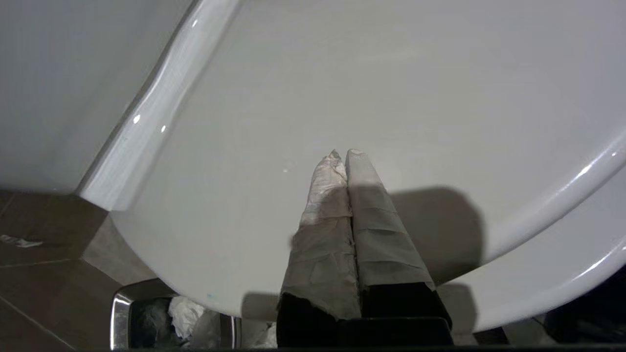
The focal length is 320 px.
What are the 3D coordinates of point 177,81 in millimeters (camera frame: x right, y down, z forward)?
(-197, -141, 455)

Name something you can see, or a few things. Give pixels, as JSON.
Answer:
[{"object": "shiny steel waste bin", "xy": [147, 318]}]

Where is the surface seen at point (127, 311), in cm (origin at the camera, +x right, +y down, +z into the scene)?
(-34.7, 24.5, 58.5)

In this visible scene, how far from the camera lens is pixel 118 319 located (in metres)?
0.582

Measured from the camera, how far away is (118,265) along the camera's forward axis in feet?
2.819

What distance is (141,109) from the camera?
442mm

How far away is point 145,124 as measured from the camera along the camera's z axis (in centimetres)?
44.8

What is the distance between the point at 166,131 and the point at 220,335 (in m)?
0.366

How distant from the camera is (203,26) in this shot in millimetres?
455

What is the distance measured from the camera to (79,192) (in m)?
0.426

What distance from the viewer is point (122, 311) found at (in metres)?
0.585

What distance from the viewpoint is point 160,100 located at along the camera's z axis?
45.1cm
